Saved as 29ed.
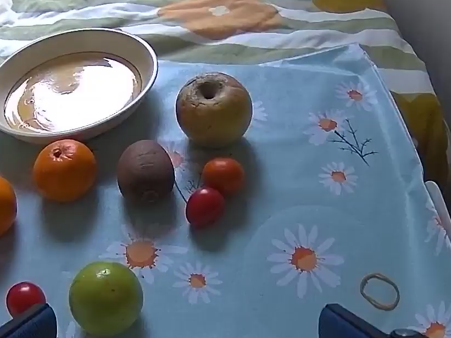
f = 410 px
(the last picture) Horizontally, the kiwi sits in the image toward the left.
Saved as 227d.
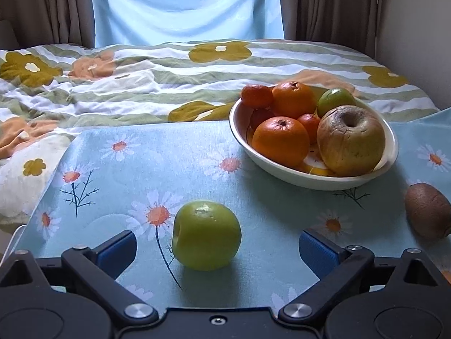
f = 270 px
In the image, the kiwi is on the right.
